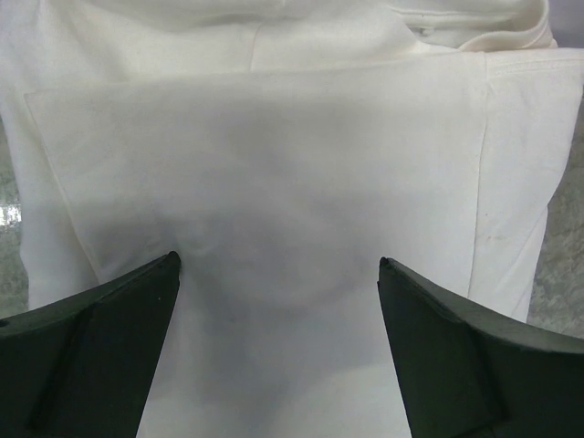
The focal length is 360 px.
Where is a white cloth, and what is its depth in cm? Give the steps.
Position in the image: (288, 143)
Edge pixels: (23, 219), (545, 219)
Size in the image = 545 - 23 = 522 px
True size ≈ 24.7 cm
Distance = focal length * true size / size in the image = 360 * 24.7 / 522 = 17.0 cm
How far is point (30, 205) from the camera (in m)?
0.132
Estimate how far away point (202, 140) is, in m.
0.152
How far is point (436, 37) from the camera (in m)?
0.179
